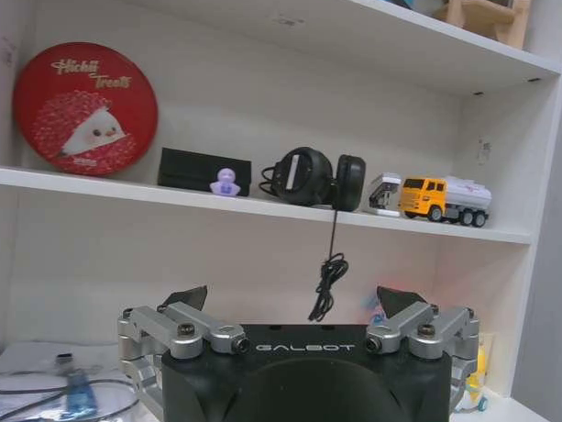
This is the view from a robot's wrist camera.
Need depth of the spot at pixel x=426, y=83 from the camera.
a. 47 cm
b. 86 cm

b.

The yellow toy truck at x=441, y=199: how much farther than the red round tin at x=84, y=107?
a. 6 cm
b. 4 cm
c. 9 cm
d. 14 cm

d.

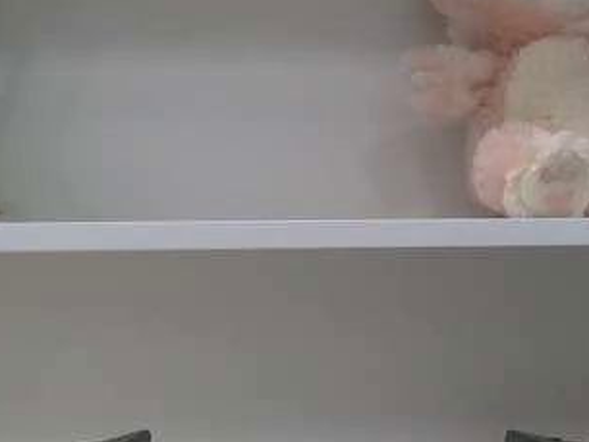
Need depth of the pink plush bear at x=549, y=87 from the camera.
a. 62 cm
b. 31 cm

a.

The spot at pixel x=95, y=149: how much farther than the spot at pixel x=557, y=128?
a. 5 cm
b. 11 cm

b.

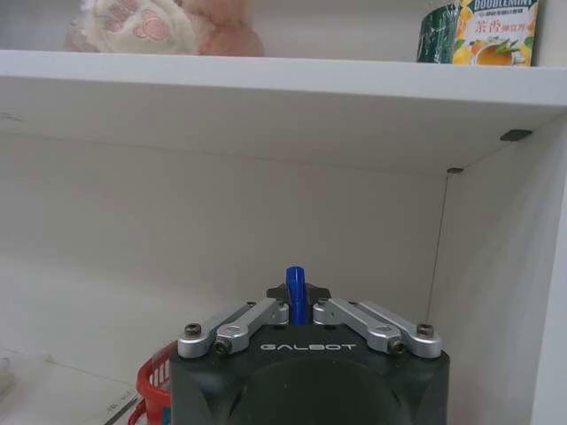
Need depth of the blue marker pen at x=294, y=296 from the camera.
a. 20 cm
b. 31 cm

a.

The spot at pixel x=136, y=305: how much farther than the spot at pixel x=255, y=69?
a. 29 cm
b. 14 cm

a.

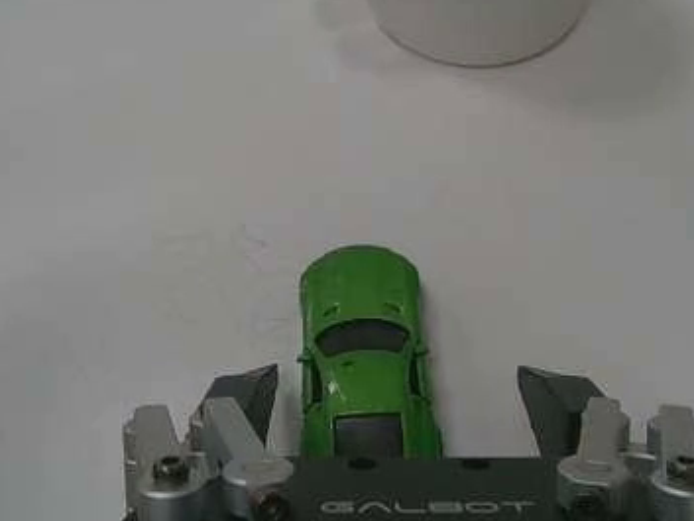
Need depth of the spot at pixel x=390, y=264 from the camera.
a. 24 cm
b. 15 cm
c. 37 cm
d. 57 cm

a.

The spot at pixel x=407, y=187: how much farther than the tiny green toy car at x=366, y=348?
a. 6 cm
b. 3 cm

a.

